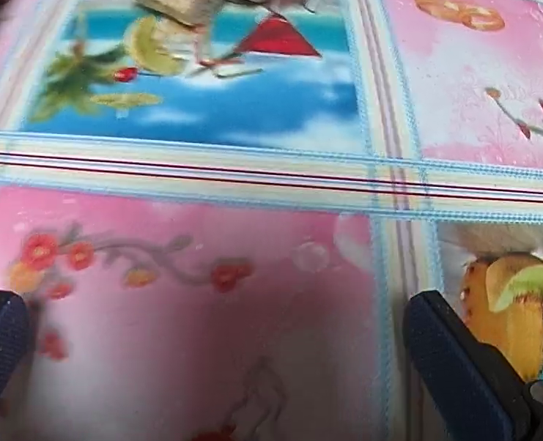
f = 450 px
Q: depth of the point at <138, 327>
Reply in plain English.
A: Along the camera's viewing axis, the point at <138, 327> is 11 centimeters out.
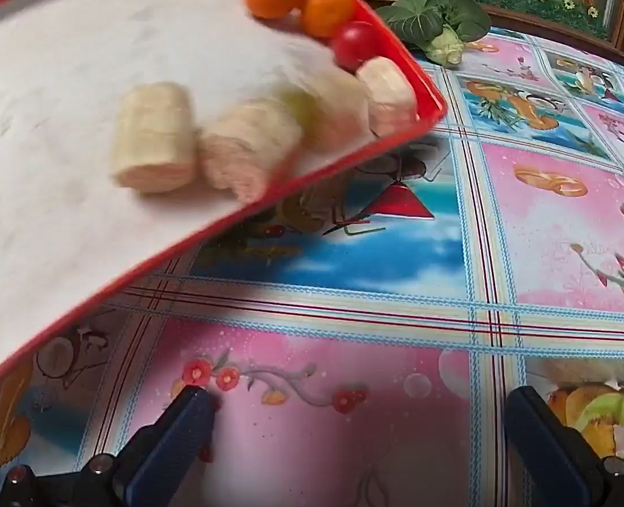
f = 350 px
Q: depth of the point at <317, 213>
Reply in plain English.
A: Along the camera's viewing axis, the point at <317, 213> is 17 centimeters out.
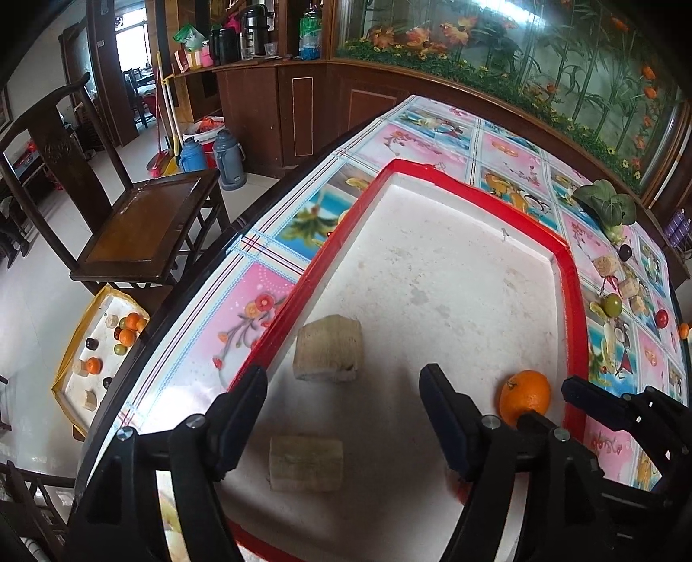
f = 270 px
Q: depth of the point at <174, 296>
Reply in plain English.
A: Along the camera's viewing axis, the point at <174, 296> is 15 centimeters out.
